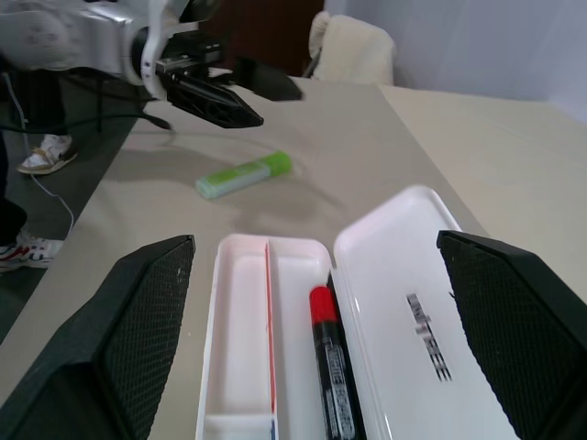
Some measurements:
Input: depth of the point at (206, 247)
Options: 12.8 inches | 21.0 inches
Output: 12.8 inches
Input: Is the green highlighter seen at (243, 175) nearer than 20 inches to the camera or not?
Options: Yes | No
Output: Yes
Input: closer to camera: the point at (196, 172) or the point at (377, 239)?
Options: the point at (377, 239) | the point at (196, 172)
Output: the point at (377, 239)
